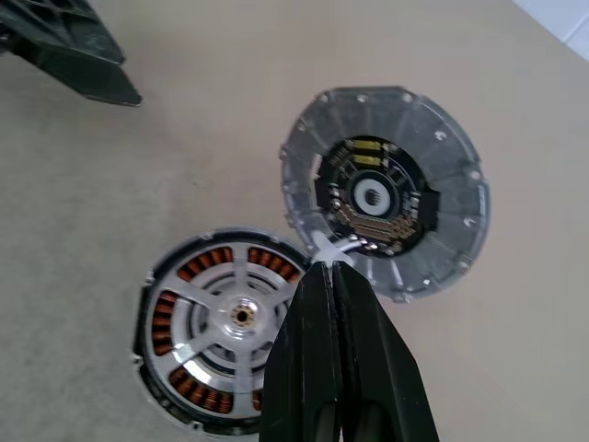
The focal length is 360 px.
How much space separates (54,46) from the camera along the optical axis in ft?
0.43

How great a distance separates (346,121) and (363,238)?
4.3 cm

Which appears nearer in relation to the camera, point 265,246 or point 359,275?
point 359,275

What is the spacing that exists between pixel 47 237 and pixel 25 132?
68mm

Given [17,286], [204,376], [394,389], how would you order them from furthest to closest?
[17,286] → [204,376] → [394,389]

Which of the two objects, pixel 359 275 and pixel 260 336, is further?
pixel 260 336

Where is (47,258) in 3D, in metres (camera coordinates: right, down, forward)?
(-0.106, 0.016, 0.157)

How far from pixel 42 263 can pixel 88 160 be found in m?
0.06

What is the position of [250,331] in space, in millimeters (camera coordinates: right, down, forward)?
(-13, 38, 125)

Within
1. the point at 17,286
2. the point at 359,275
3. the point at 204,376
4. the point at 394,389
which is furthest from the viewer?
the point at 17,286

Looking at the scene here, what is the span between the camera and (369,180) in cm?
13.1

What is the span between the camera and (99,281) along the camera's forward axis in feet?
0.52

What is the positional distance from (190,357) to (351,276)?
6.3 cm

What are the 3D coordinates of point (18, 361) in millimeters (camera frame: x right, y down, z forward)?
(-100, 52, 133)

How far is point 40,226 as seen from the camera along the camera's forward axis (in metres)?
0.17

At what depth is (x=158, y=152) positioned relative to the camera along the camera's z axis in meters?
0.20

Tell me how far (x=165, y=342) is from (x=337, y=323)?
0.222 ft

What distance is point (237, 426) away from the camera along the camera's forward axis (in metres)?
0.11

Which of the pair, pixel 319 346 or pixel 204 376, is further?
pixel 204 376

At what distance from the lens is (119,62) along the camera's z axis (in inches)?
5.89

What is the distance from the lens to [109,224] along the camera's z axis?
0.570 ft

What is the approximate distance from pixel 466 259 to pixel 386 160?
0.04 meters

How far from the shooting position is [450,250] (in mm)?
119
